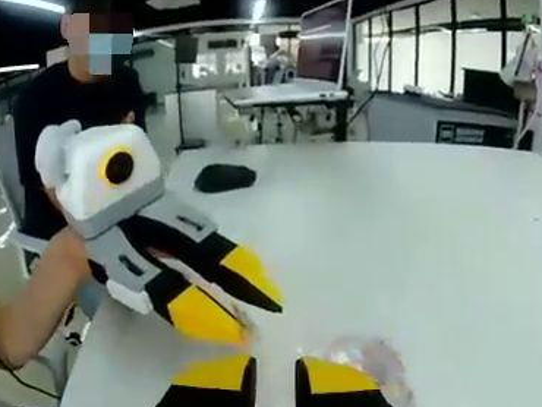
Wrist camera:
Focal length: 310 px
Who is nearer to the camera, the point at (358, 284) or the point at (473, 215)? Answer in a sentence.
That's the point at (358, 284).
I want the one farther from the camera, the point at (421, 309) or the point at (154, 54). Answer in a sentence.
I'd go with the point at (154, 54).
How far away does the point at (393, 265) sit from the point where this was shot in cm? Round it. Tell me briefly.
Approximately 30cm.
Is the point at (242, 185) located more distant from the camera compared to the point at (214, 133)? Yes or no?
No
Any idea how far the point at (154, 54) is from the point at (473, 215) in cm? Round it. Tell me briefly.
About 529cm.
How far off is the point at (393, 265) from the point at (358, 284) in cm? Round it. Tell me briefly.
Somewhere around 5cm.
